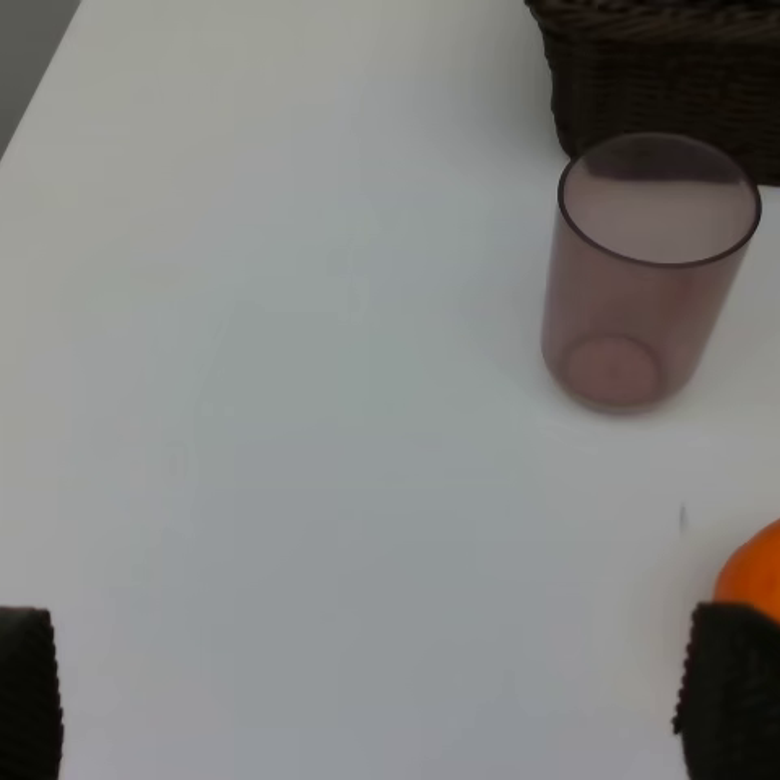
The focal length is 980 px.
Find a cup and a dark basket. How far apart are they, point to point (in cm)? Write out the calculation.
Cup: at (647, 268), depth: about 30.9 cm
Dark basket: at (712, 83), depth: about 39.0 cm
Gap in the image plane: about 9.6 cm
Depth gap = 39.0 - 30.9 = 8.1 cm
Total distance = sqrt(gap in the image plane^2 + depth gap^2) = sqrt(9.6^2 + 8.1^2) = 12.6 cm
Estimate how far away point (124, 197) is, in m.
0.468
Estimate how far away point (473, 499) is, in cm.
37.4
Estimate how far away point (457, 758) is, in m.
0.320
